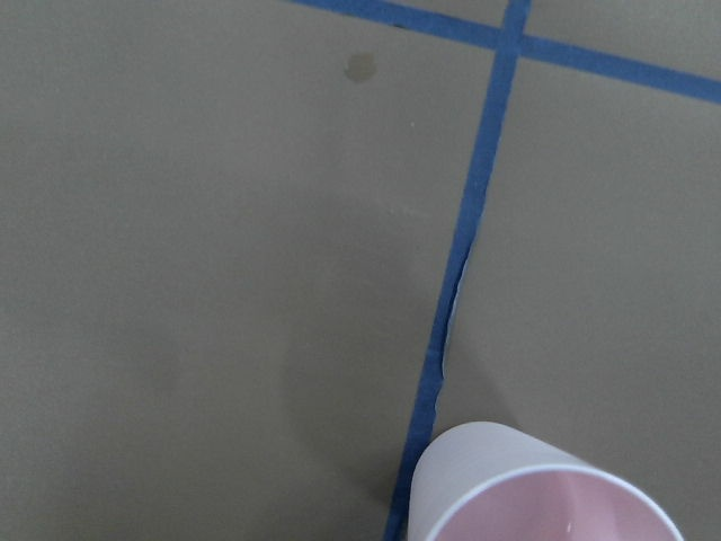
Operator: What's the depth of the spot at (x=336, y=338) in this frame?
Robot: It's 21.7 centimetres away.
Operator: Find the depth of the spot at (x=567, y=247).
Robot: The spot at (x=567, y=247) sits about 21.9 centimetres away.
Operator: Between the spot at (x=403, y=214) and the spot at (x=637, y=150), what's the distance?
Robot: ~10.2 centimetres
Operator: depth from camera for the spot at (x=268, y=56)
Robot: It's roughly 22.0 centimetres from the lens.
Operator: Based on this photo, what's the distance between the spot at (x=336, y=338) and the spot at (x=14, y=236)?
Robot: My estimate is 14.0 centimetres.
